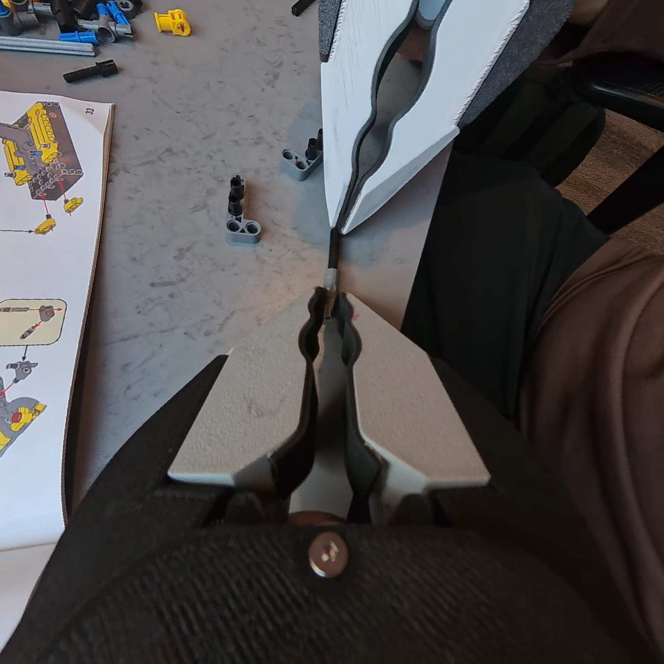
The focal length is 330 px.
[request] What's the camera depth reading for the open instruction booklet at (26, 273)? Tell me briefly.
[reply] 12.5 cm or so.
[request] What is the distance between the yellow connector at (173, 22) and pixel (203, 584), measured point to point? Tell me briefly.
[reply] Just about 23.5 cm.
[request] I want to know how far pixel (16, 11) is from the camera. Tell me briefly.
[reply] Roughly 14.9 cm.
